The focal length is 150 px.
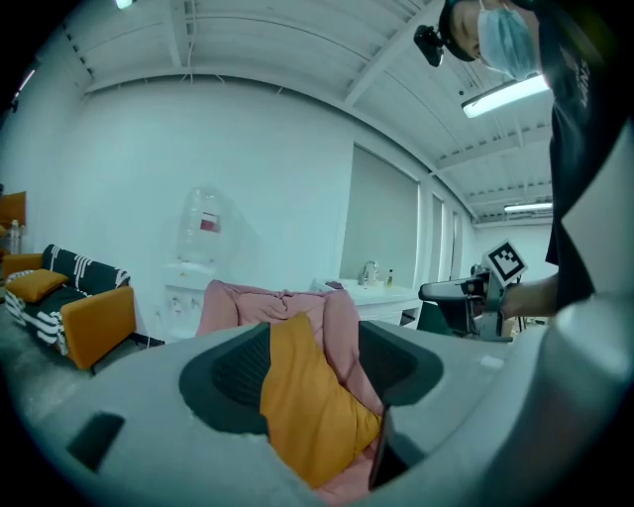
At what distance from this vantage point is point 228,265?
3.454 feet

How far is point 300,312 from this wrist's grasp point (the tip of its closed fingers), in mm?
525

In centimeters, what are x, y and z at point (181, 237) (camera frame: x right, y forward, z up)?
(-77.7, 68.2, 7.9)

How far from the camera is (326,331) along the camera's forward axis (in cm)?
60.9

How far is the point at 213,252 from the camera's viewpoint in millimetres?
856

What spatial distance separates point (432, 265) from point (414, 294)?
5.647ft

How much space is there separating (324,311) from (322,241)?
0.796 m

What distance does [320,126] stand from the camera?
1.371 meters

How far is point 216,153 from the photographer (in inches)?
39.34

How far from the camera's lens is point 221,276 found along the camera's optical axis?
3.373 feet

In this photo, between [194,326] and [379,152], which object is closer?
[194,326]

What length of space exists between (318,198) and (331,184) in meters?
0.219

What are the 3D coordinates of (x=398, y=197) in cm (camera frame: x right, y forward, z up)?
(121.4, 199.4, 79.6)

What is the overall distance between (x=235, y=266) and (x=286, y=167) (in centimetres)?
96.6

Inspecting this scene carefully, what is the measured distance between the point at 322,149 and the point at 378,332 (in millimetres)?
1713

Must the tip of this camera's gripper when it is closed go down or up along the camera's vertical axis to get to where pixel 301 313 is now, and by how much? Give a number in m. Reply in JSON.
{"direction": "down", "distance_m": 0.206}

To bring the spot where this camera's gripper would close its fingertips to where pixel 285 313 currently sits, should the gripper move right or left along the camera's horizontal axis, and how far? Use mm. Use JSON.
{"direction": "left", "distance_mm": 134}

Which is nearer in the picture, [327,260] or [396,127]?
[327,260]

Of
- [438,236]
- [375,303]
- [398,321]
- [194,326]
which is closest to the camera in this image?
[194,326]

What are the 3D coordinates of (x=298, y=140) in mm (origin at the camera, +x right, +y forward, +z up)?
(-184, 1279, 1104)

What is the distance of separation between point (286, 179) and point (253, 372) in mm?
1387

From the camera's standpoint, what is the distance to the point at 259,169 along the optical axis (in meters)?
1.146

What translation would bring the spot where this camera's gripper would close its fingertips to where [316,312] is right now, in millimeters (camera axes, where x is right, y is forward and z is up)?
(-11, 521, -220)

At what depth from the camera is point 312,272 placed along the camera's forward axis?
132.6cm

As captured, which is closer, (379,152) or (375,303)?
(375,303)

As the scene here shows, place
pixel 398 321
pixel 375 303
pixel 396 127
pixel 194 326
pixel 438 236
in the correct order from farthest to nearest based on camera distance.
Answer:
pixel 438 236
pixel 396 127
pixel 398 321
pixel 375 303
pixel 194 326

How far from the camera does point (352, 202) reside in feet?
5.314
